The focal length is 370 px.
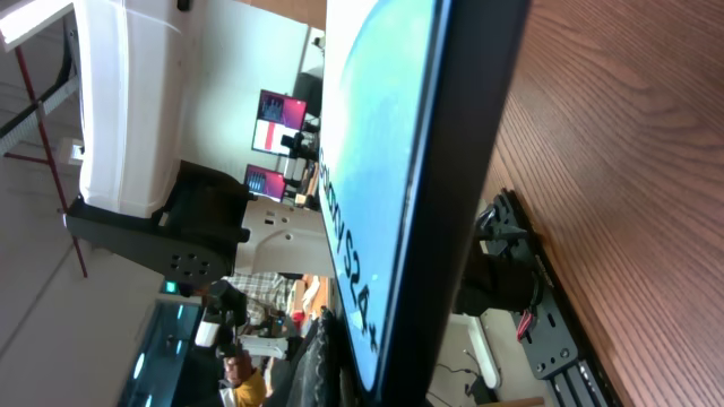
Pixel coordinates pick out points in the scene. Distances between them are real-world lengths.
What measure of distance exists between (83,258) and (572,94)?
4860 mm

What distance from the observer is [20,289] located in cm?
343.4

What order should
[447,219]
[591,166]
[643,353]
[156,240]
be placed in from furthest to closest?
[591,166]
[643,353]
[156,240]
[447,219]

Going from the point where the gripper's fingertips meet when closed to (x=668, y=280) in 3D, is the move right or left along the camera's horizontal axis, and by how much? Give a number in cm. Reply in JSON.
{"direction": "right", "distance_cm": 26.8}

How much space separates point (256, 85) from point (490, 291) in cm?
358.5

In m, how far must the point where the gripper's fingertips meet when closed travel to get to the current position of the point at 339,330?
0.013

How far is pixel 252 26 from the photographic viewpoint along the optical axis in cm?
337.0

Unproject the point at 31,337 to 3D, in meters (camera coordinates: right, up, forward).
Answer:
(-3.089, -1.280, 3.436)

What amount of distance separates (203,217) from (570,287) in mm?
389

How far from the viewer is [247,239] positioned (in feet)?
1.069

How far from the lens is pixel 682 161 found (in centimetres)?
32.4

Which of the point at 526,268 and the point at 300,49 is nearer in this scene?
the point at 526,268

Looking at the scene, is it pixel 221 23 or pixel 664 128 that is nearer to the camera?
pixel 664 128

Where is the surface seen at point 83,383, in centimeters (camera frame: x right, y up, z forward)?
(-278.6, -184.2, 367.9)

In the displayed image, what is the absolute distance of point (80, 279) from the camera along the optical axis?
12.837 feet

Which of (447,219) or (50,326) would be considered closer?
(447,219)

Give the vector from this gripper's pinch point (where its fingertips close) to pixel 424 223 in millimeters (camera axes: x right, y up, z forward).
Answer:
(8, 32, -50)

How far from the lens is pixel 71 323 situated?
3.742 m

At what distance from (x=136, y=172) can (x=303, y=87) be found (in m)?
3.504

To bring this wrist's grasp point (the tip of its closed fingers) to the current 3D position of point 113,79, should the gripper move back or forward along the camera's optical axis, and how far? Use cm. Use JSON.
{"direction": "forward", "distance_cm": 12.3}

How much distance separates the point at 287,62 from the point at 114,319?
3420mm

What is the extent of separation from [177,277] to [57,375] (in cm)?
451.7

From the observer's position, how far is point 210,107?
364.0 centimetres

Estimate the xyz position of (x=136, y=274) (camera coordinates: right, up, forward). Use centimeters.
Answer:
(-269.3, -87.6, 441.9)

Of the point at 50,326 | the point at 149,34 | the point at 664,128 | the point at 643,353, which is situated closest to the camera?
the point at 149,34

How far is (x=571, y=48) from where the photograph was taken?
0.485 meters

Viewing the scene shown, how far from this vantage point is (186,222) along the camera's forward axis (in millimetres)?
304
